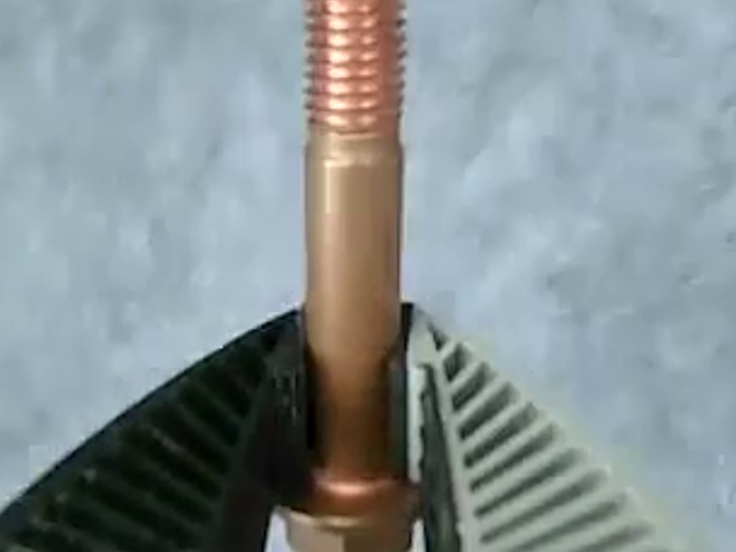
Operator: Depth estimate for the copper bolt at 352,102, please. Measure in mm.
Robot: Its depth is about 111 mm.
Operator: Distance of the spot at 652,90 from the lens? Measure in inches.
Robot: Approximately 7.2 in.
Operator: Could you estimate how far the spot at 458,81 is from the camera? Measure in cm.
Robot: I'd say 18.3 cm.
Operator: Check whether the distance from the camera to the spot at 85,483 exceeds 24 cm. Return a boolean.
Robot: False
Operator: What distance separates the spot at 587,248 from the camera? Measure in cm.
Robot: It's roughly 19.7 cm from the lens.
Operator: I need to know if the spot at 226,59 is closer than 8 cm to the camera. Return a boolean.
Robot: False
